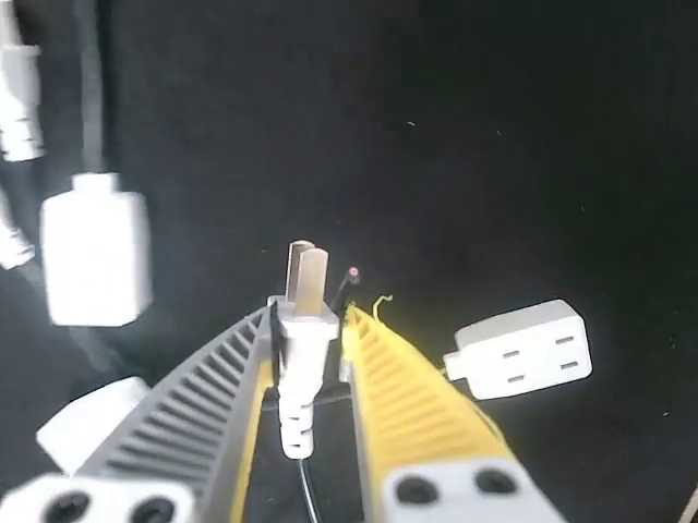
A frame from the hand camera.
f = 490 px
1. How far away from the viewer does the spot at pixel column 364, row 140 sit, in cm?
The camera is 18.6 centimetres from the spot at pixel column 364, row 140.
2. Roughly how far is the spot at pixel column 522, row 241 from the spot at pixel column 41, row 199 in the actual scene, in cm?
Best guess: 18.7 centimetres.
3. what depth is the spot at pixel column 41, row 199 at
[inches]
Depth: 7.5 inches.
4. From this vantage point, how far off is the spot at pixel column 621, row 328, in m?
0.208 metres or so.
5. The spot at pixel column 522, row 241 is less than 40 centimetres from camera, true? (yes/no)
Yes
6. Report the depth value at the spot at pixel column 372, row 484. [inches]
Close to 3.2 inches.
